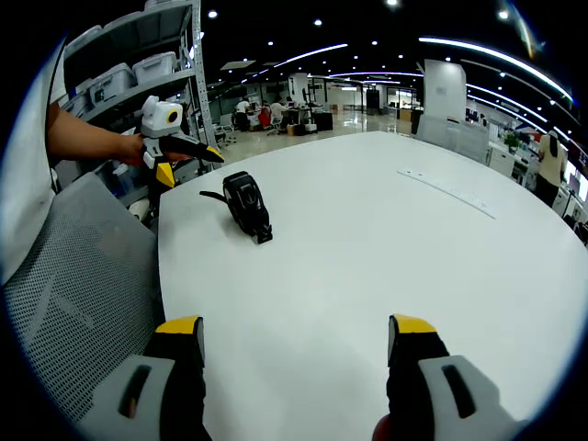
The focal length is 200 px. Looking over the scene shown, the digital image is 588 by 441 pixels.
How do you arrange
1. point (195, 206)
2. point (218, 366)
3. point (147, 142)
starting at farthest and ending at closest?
point (195, 206) → point (147, 142) → point (218, 366)

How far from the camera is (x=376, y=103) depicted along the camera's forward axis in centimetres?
481.0

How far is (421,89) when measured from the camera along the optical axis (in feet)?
11.665

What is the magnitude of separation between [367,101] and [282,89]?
2.667 metres

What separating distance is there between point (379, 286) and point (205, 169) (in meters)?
1.087

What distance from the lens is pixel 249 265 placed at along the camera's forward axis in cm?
24.1

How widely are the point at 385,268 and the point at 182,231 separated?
0.343 meters

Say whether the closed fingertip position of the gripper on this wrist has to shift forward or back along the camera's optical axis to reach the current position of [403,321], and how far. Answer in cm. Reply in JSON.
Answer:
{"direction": "back", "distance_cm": 4.7}

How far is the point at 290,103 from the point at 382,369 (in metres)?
5.355

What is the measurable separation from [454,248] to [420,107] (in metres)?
5.900

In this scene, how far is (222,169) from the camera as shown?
58.0 centimetres

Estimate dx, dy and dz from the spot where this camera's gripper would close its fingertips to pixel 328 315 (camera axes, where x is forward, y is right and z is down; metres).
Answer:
(0.052, 0.026, 0.026)

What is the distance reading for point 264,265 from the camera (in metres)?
0.240

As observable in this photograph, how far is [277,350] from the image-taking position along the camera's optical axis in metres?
0.152

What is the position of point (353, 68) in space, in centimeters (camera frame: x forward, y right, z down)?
(446.2, 176.0, -507.9)

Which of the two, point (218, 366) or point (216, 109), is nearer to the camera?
point (218, 366)

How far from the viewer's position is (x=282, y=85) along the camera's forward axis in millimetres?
4872

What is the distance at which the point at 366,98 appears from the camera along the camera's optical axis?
4.841 metres

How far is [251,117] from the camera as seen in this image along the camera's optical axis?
4629 millimetres

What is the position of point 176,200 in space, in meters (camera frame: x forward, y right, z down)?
(0.436, -0.318, -0.070)

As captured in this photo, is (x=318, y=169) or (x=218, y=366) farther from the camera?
(x=318, y=169)

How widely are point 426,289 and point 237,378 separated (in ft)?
0.719

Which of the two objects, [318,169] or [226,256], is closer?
[226,256]

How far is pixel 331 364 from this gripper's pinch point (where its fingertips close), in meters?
0.064

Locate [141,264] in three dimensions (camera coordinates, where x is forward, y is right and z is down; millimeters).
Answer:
(233, -250, 59)

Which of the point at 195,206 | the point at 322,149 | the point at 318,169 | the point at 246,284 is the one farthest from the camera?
the point at 322,149

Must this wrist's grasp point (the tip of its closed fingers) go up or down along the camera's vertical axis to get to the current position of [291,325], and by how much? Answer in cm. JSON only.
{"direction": "down", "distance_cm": 3.4}
